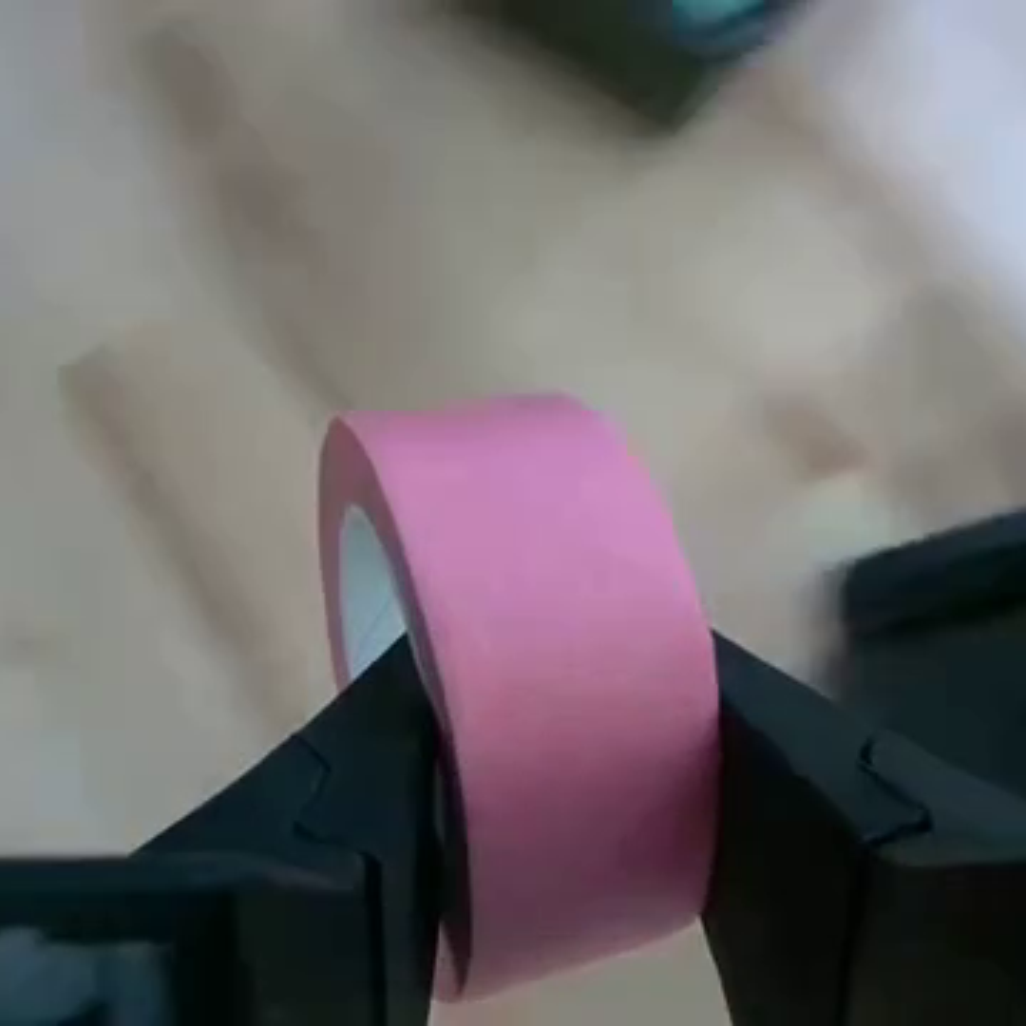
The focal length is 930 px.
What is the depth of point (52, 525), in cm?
19.3
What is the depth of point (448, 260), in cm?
20.4
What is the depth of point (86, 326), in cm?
20.2
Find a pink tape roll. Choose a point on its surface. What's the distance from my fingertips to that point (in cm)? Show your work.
Where the fingertips would meet: pixel (574, 670), depth: about 10.9 cm
Pink tape roll: pixel (500, 545), depth: about 8.2 cm
Forward = object depth - fingertip depth = 8.2 - 10.9 = -2.7 cm
Right of the fingertips: about -0.9 cm
Down from the fingertips: about -1.5 cm
Distance = sqrt(forward^2 + right^2 + down^2) = sqrt((-2.7)^2 + (-0.9)^2 + (-1.5)^2) = 3.2 cm
